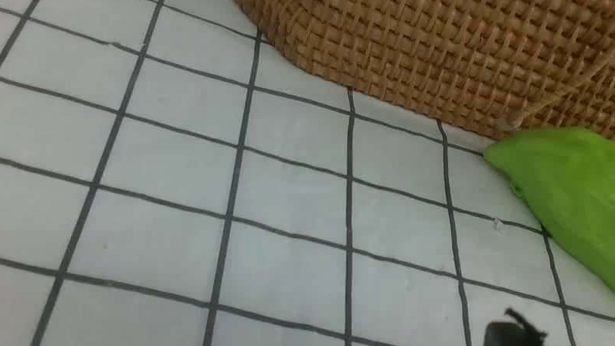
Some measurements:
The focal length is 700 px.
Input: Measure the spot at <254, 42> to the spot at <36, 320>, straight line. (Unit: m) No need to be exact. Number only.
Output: 0.18
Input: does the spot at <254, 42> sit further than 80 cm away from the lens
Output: no
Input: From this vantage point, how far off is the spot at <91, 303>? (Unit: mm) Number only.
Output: 213
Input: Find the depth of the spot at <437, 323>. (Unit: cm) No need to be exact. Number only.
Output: 26
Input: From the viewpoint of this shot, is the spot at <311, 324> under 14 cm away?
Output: no
